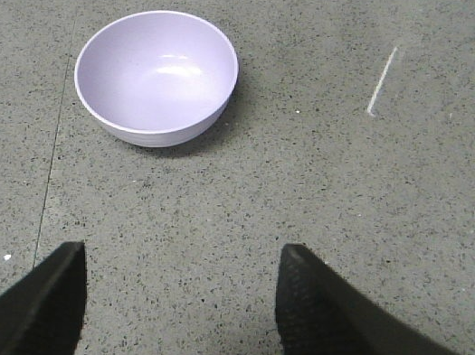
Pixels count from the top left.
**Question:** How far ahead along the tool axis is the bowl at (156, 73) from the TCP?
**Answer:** Roughly 31.9 centimeters.

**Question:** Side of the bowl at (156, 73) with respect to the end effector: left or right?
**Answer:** Left.

